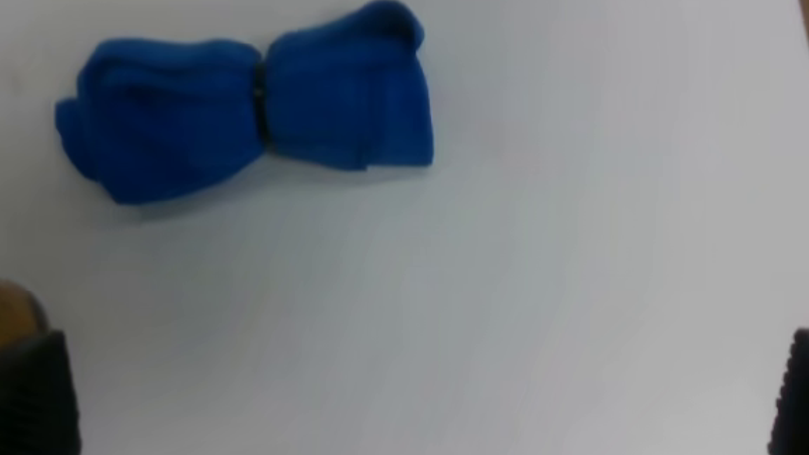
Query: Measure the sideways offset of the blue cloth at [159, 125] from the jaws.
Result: Left by 3.9 inches.
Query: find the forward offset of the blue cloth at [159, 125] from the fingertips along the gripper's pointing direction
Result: 9.5 inches.
